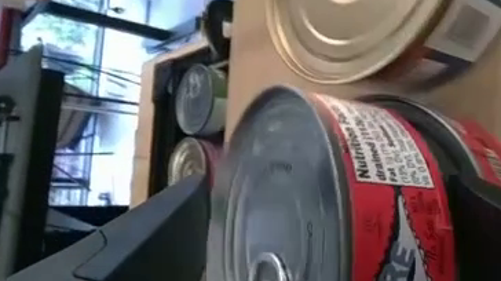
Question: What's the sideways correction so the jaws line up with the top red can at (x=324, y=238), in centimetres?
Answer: Left: 0.4 cm

